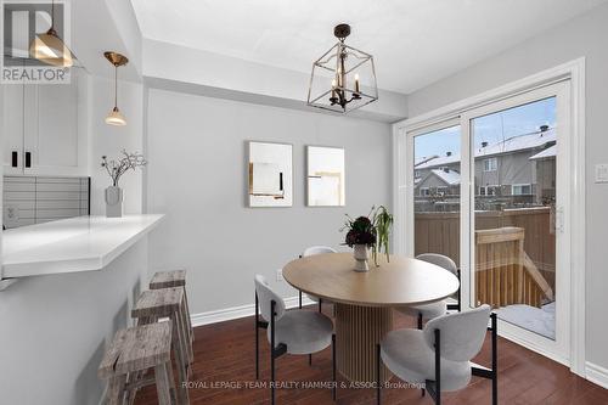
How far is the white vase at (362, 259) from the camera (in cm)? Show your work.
Opposite edges: (360, 244), (362, 271)
Actual size ~ 19.0 cm
Size in the image = sqrt((362 - 360)**2 + (271 - 244)**2) = 27 px
Focal length ~ 280 px
Distance = focal length * actual size / size in the image = 280 * 19.0 / 27 = 197.0 cm
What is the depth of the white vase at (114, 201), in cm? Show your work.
Opposite edges: (113, 185), (113, 217)
Actual size ~ 22.6 cm
Size in the image = 217 - 185 = 32 px
Distance = focal length * actual size / size in the image = 280 * 22.6 / 32 = 197.8 cm
